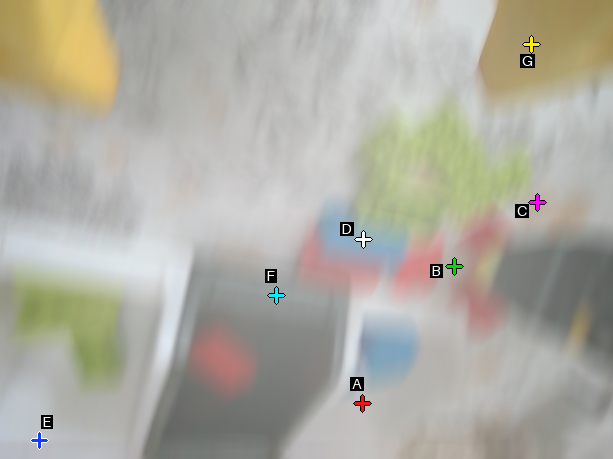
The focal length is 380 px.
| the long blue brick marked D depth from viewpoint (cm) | 25.9 |
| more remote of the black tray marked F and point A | point A |
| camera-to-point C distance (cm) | 30.7 |
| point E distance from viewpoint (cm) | 28.0 |
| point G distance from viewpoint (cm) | 7.4 |
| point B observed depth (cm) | 34.0 |
